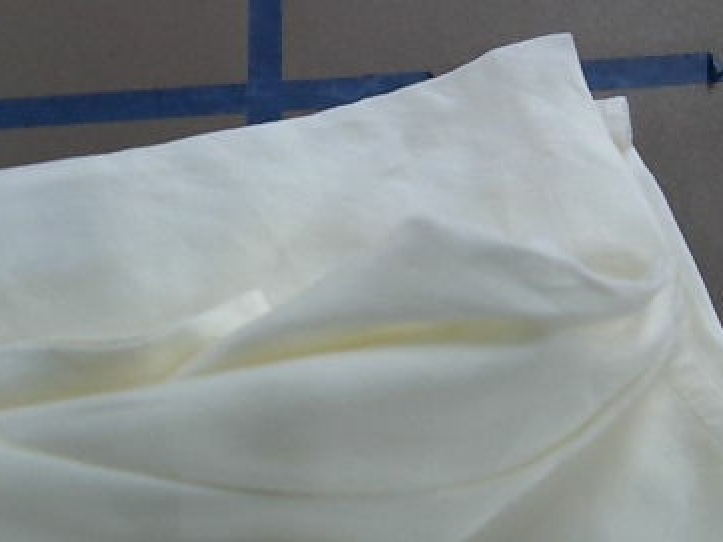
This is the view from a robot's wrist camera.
- Estimate the distance from the camera to point (320, 449).
A: 199 millimeters
B: 320 millimeters
C: 124 millimeters
D: 516 millimeters
- A
- Tell me how far into the scene point (164, 183) sits, measured from the camera.
A: 458 millimeters
B: 120 millimeters
C: 896 millimeters
D: 235 millimeters
- D
- From this vantage point, how far off is point (88, 169)?
A: 475 millimeters
B: 1933 millimeters
C: 959 millimeters
D: 236 millimeters
- D
- Which is closer to where the photo was taken from, point (638, 515) or point (224, 125)?
A: point (224, 125)
B: point (638, 515)
- B
- What is the distance between point (320, 449) and point (164, 183), measured point to point?
A: 81 millimeters
B: 39 millimeters
C: 19 millimeters
- A
- Distance of point (324, 387) from the lens?
A: 203 millimeters
B: 345 millimeters
C: 71 millimeters
D: 120 millimeters
- A
- Using depth, how far is point (324, 387) from point (132, 211)?
A: 26 millimeters
B: 69 millimeters
C: 111 millimeters
D: 43 millimeters
- B
- Let me know the depth of point (132, 211).
A: 148 millimeters
B: 231 millimeters
- B
